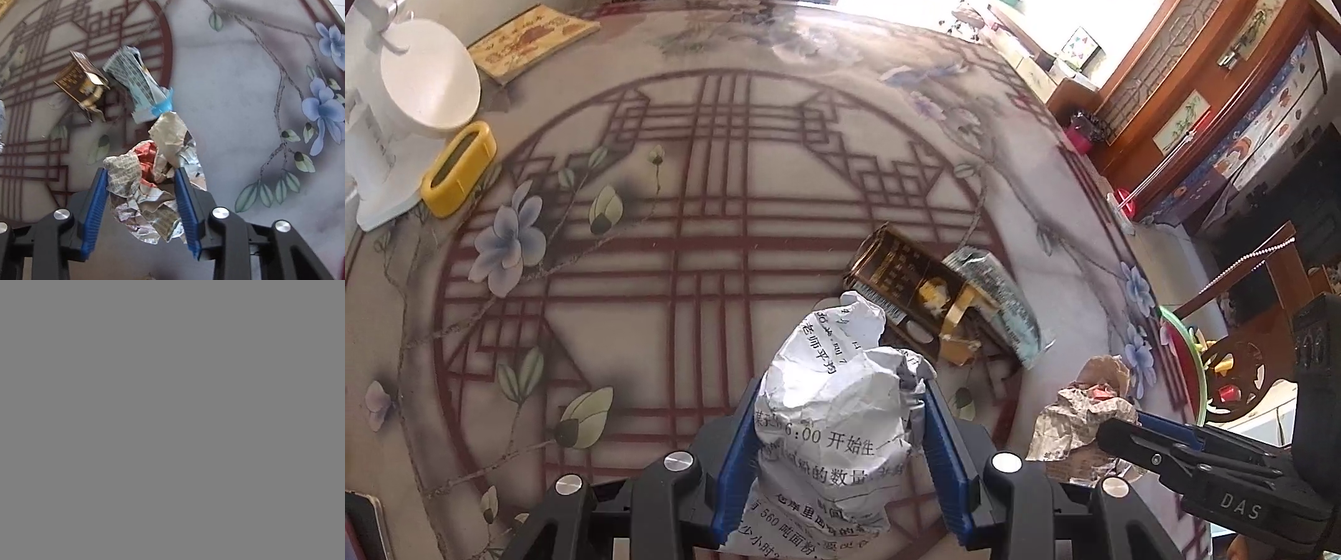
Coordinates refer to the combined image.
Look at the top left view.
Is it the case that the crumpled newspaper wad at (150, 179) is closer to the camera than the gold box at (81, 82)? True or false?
True

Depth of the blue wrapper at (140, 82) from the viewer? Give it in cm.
The camera is 18.2 centimetres from the blue wrapper at (140, 82).

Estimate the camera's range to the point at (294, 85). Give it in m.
0.174 metres from the camera.

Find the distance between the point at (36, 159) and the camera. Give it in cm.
Maybe 21.5 centimetres.

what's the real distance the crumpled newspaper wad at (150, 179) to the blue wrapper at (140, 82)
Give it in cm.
My estimate is 9.8 centimetres.

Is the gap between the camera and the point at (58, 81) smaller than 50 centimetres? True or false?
True

